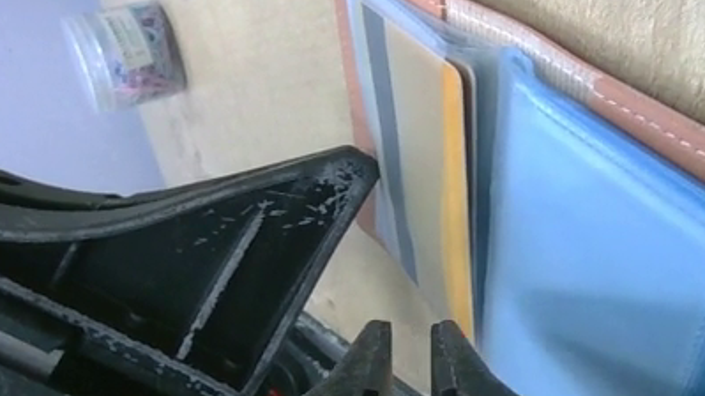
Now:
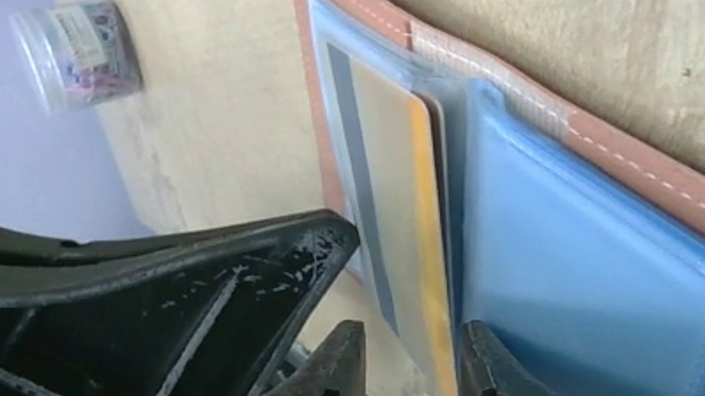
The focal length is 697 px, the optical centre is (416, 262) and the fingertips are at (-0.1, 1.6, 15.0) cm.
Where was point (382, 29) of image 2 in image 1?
[417, 1]
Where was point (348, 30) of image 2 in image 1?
out of view
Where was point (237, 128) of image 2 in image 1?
[278, 121]
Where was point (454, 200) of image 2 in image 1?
[482, 165]
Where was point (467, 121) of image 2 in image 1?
[498, 87]
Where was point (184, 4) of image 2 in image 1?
[229, 3]
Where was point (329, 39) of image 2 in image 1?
[363, 0]
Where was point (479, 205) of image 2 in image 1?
[506, 170]
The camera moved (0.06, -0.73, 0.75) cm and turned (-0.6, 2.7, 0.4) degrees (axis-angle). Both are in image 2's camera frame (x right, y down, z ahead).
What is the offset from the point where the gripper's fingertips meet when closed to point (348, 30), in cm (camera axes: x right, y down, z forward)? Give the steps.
Match in image 1: out of view, so can't triangulate
Depth ≈ 15.3 cm
Right of the camera = (x - centre x) * depth / focal length = (348 - 416) * 15.3 / 697 = -1.5 cm
Down from the camera = (y - centre y) * depth / focal length = (30 - 262) * 15.3 / 697 = -5.1 cm
From the fingertips = (right, down, depth) - fingertips = (-1.5, -5.1, 15.3) - (-0.1, 1.6, 15.0) = (-1.4, -6.7, 0.3) cm
Between the fingers? no
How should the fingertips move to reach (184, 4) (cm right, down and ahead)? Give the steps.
Match in image 1: (229, 3)
Lens distortion: small, but the parallax is too slight for a reliable depth
Depth ≈ 28.6 cm
Right of the camera = (x - centre x) * depth / focal length = (184 - 416) * 28.6 / 697 = -9.5 cm
Down from the camera = (y - centre y) * depth / focal length = (4 - 262) * 28.6 / 697 = -10.6 cm
From the fingertips = (right, down, depth) - fingertips = (-9.5, -10.6, 28.6) - (-0.1, 1.6, 15.0) = (-9.4, -12.2, 13.6) cm
Between the fingers? no
